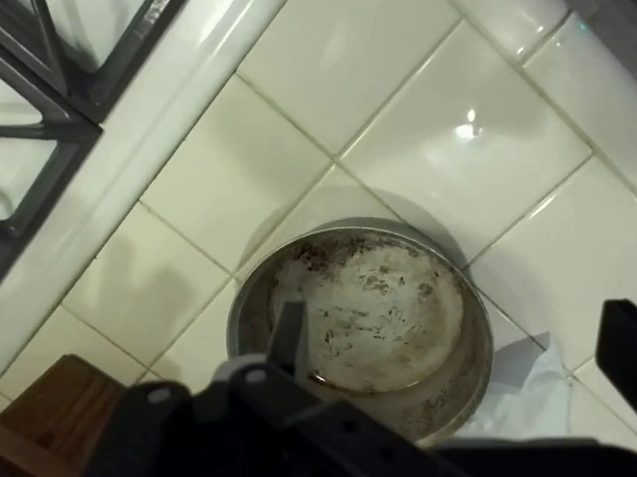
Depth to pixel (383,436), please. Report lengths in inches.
3.5 in
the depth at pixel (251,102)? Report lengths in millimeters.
341 mm
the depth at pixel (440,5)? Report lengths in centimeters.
30.5 cm
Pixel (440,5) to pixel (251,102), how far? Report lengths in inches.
4.9 in
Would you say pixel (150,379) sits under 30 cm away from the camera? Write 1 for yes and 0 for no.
0
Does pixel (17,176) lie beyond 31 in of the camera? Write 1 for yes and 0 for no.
0
